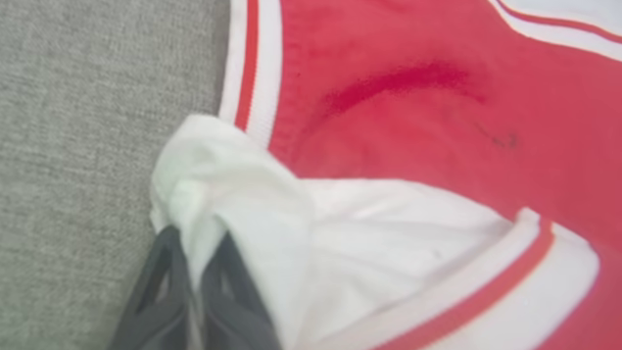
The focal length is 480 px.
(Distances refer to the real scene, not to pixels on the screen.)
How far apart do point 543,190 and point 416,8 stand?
0.075 metres

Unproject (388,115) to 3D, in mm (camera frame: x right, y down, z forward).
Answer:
(22, -18, 154)

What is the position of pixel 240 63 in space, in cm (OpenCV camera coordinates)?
(-1.9, -2.9, 12.6)

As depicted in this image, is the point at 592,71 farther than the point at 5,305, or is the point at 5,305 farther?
the point at 592,71

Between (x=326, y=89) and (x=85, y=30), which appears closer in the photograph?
(x=85, y=30)

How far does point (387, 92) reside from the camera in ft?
0.518

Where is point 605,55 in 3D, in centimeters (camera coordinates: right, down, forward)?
(12.5, -5.1, 23.4)

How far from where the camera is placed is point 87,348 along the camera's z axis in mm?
87

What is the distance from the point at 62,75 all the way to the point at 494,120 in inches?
5.59

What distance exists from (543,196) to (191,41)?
127 mm

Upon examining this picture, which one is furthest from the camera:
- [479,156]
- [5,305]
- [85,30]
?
[479,156]

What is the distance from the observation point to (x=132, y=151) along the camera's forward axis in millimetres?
109

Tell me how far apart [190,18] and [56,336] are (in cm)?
9.4

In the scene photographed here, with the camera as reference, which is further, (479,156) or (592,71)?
(592,71)

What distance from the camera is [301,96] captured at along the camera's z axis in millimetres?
132

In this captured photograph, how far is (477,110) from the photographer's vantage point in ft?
0.585

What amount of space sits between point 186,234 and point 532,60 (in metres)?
0.171

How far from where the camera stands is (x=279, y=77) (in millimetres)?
129

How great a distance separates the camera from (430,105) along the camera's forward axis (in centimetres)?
16.6

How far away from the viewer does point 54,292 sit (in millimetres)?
87

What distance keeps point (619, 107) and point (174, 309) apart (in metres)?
0.215

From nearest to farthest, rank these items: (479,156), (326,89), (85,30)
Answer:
(85,30), (326,89), (479,156)

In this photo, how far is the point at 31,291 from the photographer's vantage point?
85 millimetres
